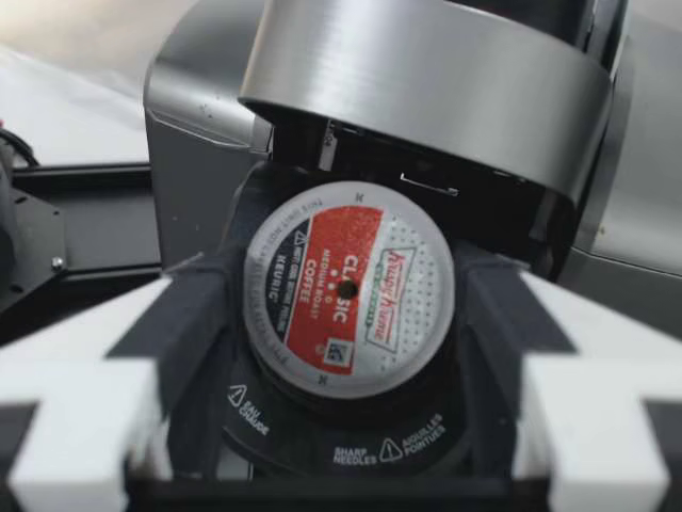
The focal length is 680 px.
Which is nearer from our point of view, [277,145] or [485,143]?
[485,143]

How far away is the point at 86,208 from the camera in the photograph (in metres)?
0.66

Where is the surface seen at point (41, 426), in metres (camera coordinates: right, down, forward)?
(-0.027, 0.015, 0.062)

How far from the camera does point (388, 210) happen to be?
0.12 meters

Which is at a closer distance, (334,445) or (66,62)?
(334,445)

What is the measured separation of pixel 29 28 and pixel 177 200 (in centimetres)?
68.7

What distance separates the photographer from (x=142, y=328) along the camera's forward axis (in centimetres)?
8.2

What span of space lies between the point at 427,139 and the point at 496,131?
0.02 metres

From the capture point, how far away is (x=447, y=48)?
15.0cm

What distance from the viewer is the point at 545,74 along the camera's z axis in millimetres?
157

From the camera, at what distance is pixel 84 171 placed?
68.6 cm

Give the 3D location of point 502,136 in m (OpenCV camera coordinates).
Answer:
(0.038, -0.030, 0.155)

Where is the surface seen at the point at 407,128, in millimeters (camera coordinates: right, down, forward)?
(16, -31, 152)

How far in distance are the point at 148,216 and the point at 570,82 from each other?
559 millimetres

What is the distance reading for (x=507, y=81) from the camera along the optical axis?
6.04 inches

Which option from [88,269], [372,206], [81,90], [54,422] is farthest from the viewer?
[81,90]

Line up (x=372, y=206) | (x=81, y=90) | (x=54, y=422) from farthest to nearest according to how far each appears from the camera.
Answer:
1. (x=81, y=90)
2. (x=372, y=206)
3. (x=54, y=422)

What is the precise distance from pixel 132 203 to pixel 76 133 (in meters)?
0.15

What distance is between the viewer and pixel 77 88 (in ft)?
2.79

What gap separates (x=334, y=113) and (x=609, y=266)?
132 millimetres

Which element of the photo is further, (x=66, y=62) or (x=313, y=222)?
(x=66, y=62)

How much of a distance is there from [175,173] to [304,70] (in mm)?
133

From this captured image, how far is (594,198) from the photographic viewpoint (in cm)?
23.7
